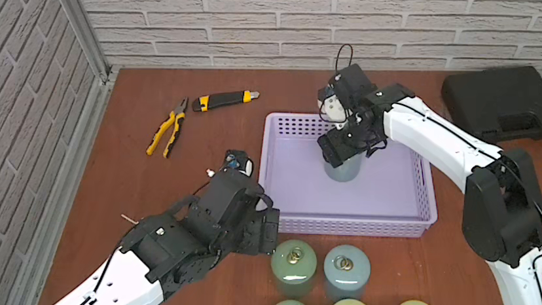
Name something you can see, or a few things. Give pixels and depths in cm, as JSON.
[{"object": "yellow black pliers", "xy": [173, 119], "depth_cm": 110.4}, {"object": "lavender perforated plastic basket", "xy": [395, 191], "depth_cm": 100.6}, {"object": "yellow black utility knife", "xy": [199, 104], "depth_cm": 113.8}, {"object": "black plastic tool case", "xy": [514, 103], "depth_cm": 110.0}]
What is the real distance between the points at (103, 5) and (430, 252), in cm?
91.1
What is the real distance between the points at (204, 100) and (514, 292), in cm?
78.2
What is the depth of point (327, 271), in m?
0.816
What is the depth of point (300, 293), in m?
0.867
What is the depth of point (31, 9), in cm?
94.9
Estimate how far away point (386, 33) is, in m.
1.184
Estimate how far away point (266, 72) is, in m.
1.240
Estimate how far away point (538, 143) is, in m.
1.097
